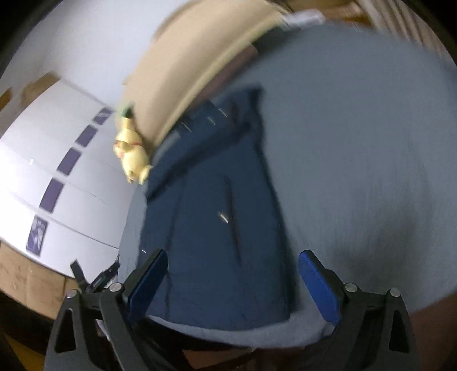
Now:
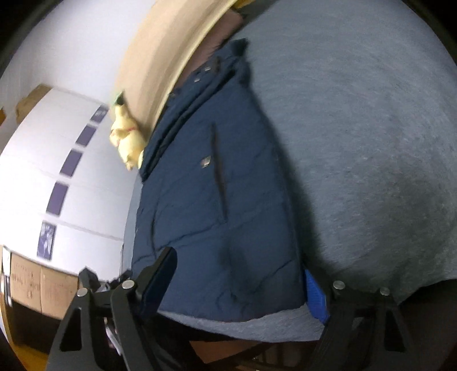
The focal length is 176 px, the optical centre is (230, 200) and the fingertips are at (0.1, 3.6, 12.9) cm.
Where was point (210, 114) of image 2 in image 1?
[226, 167]
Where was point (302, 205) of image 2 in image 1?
[295, 253]
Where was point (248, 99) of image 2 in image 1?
[261, 167]
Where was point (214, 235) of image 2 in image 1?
[229, 271]
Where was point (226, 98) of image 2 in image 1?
[241, 157]
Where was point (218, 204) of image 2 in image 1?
[232, 251]
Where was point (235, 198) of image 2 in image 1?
[246, 250]
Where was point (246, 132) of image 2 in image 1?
[258, 201]
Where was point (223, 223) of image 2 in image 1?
[236, 266]
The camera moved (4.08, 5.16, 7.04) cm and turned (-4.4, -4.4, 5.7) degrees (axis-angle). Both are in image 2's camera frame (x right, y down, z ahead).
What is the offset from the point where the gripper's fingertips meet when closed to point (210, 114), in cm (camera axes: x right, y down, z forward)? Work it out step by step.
In image 1: (226, 167)
Lens distortion: too large to triangulate
Depth by eye ≈ 27.3 cm
Right of the camera ≈ -3.4 cm
Down from the camera ≈ -14.6 cm
Offset = (right, down, depth) − fingertips = (-3.4, -14.6, 27.3) − (0.1, 3.6, 12.9) = (-3.5, -18.2, 14.4) cm
If I closed now, would that point be between the fingertips? no
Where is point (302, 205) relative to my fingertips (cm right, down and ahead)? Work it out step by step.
In image 1: (295, 253)
Lens distortion: too large to triangulate
Depth by eye ≈ 13.1 cm
Right of the camera ≈ 5.7 cm
Down from the camera ≈ 0.4 cm
Offset = (right, down, depth) − fingertips = (5.7, 0.4, 13.1) − (0.1, 3.6, 12.9) = (5.6, -3.2, 0.2) cm
If I closed now, would that point be between the fingertips? no
